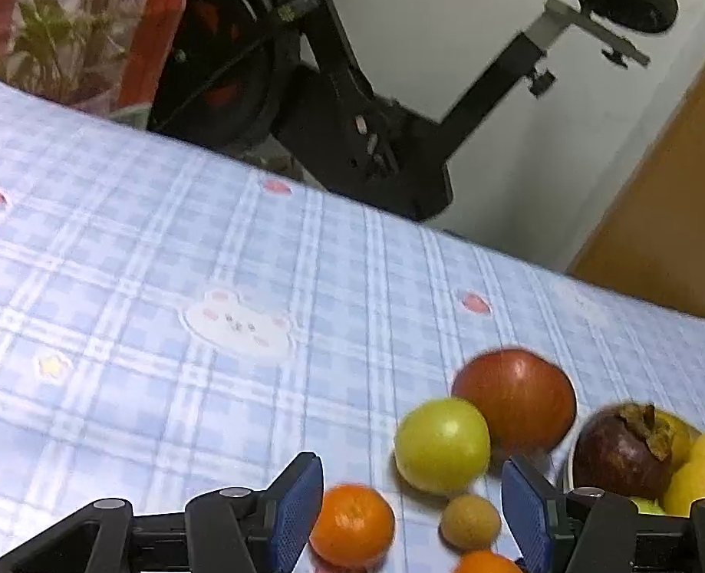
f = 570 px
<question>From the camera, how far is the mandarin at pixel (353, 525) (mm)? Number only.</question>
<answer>210</answer>
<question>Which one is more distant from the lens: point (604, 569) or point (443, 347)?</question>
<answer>point (443, 347)</answer>
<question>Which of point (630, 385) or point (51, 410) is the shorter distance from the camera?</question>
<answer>point (51, 410)</answer>
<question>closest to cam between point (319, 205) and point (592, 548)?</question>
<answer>point (592, 548)</answer>
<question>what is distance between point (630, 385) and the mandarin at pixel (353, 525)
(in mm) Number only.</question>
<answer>303</answer>
